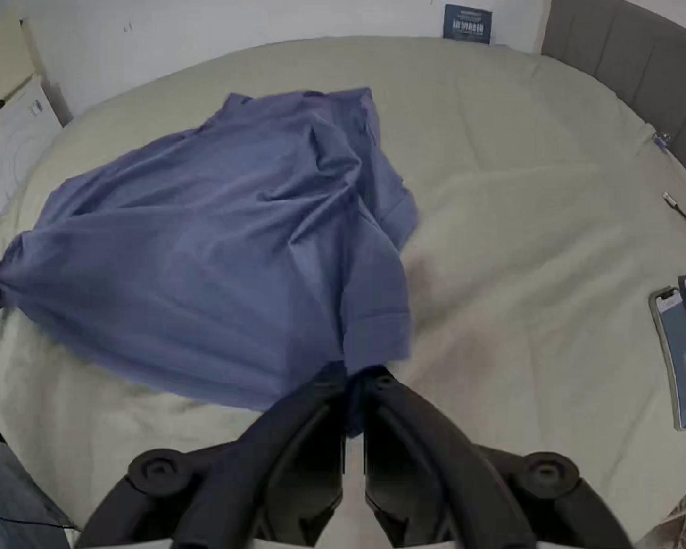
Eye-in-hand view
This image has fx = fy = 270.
How far is the point at <431, 23> from me, looking through this camera? Answer in centimetres.
Answer:
The depth is 58.8cm.
How far is the point at <220, 129> from me, looking through this camera? Answer in centimetres.
Answer:
The depth is 26.9cm.
How far is the point at <317, 272> from me, looking through this camera? Answer in centimetres.
Answer:
The depth is 17.7cm.
How far is the point at <423, 50> from me, looking through this camera? Answer in centimetres.
Answer:
The depth is 46.4cm.
